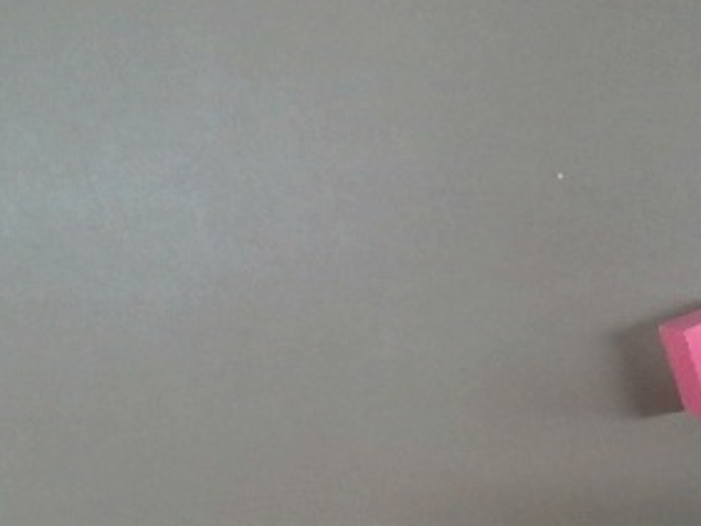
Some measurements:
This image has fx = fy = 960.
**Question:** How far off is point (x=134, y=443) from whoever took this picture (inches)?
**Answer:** 24.8

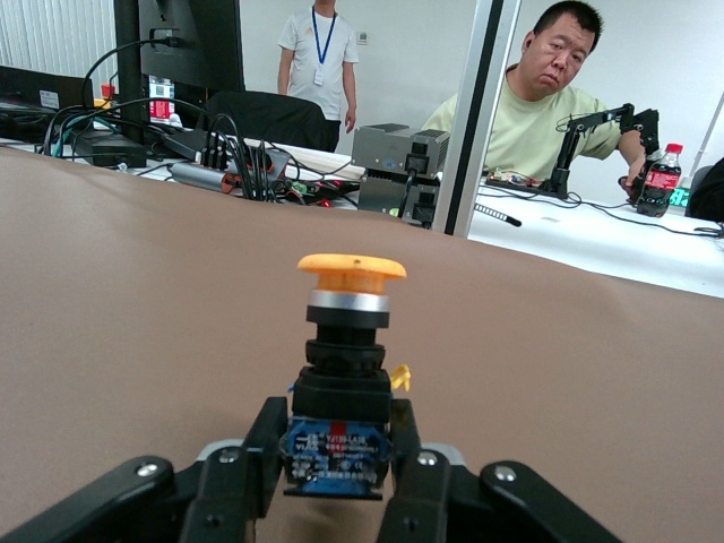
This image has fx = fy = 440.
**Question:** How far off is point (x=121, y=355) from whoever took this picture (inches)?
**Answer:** 9.3

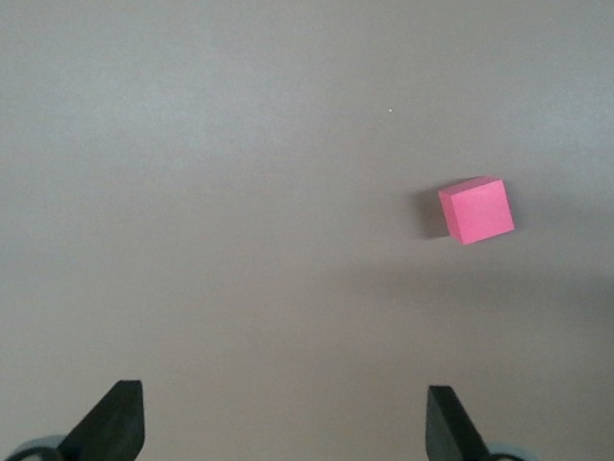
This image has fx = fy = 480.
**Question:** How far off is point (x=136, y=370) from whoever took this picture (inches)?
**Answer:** 25.6

